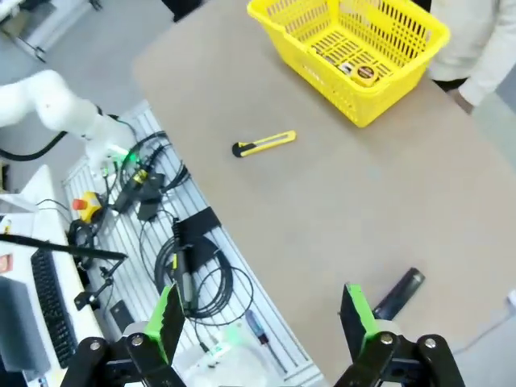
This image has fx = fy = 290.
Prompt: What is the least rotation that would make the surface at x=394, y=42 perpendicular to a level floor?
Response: 7°

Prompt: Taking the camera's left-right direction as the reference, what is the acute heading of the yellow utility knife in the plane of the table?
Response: 7°

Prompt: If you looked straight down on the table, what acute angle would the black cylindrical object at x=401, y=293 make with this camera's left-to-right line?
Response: 44°

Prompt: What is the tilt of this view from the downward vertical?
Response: 22°

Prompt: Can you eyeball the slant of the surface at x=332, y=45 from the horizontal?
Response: 1°

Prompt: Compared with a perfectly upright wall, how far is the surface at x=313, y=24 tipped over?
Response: 8°

